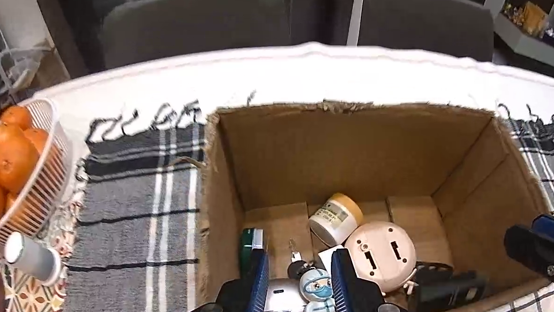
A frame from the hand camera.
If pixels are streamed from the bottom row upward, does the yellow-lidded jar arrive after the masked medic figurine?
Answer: yes
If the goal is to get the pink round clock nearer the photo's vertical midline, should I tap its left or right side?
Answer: right
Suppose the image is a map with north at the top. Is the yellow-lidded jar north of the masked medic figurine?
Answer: yes
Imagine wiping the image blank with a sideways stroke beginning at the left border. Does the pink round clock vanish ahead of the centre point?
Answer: no
